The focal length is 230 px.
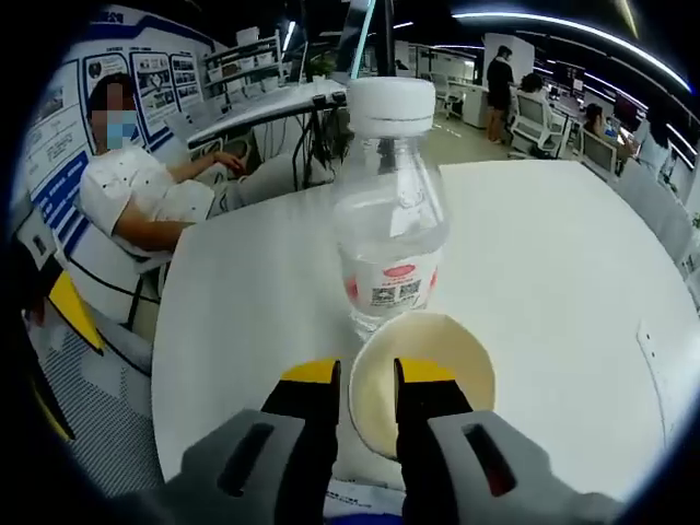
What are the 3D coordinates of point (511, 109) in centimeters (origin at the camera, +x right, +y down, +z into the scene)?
(202.4, -197.1, 213.3)

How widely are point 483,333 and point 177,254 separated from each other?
1.284 ft

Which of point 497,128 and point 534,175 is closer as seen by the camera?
point 534,175

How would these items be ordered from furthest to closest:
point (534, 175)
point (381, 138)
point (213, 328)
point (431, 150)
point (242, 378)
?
point (431, 150) → point (534, 175) → point (213, 328) → point (242, 378) → point (381, 138)

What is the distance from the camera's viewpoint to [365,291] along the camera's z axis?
109mm

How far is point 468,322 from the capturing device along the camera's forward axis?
7.18 inches

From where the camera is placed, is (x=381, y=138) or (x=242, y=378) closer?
(x=381, y=138)

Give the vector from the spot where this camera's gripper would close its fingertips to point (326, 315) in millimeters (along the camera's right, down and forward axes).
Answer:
(-41, -4, 68)

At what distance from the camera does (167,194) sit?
527mm

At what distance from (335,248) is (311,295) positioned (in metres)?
0.064

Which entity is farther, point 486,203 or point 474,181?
point 474,181

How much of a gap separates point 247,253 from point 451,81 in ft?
14.816

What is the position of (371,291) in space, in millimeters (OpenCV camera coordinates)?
(5, 16, 108)

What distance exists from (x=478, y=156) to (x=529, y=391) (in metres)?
2.731

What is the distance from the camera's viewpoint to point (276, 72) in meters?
2.852

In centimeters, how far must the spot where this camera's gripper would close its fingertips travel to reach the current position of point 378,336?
3.1

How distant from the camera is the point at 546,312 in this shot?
6.99 inches

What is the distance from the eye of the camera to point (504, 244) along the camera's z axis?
0.246 meters

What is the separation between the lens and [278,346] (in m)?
0.176

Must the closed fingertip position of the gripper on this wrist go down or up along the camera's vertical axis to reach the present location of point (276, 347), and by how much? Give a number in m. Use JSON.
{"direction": "down", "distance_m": 0.021}

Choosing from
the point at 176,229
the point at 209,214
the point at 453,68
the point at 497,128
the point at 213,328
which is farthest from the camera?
the point at 453,68

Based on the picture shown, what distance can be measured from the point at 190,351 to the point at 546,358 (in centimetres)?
33.7

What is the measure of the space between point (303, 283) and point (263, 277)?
0.048 m

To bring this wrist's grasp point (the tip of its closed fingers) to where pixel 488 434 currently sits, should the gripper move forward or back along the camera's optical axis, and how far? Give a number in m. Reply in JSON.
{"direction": "back", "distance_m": 0.085}

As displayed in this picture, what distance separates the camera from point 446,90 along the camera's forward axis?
3.150 m

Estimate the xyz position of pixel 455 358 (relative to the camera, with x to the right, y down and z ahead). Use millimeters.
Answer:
(50, 54, 106)

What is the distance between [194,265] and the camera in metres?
0.244
